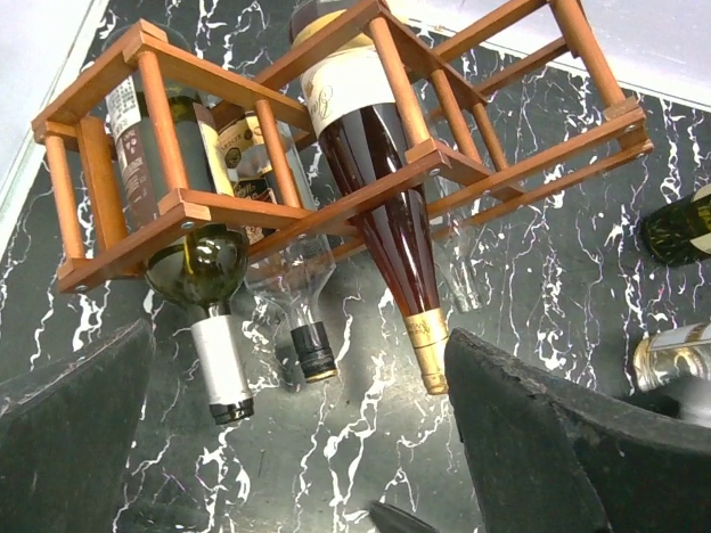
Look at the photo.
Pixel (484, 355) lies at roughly 121 millimetres from the camera.
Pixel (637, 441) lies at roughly 68 millimetres from the camera.
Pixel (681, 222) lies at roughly 574 millimetres from the camera.
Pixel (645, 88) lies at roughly 697 millimetres from the camera.
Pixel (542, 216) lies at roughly 600 millimetres from the camera.
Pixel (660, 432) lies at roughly 76 millimetres from the camera.
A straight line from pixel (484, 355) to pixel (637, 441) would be 53 millimetres long.
